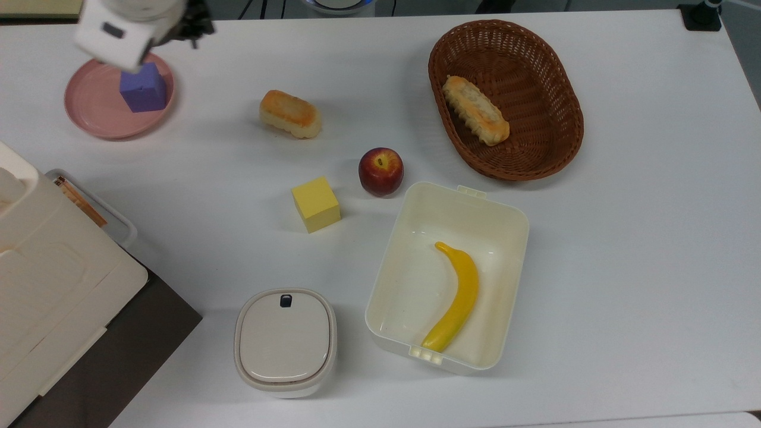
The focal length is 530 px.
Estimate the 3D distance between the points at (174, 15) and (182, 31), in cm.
13.5
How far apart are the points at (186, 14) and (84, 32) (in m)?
0.15
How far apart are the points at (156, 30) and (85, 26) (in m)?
0.06
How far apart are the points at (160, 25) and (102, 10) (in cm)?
5.3
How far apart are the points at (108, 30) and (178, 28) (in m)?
0.10
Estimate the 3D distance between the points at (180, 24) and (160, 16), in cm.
8.0
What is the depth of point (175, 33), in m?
0.61
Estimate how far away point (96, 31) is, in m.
0.52
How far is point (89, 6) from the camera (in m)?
0.52
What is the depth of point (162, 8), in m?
0.52
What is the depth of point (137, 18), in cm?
52.3
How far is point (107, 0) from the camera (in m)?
0.50
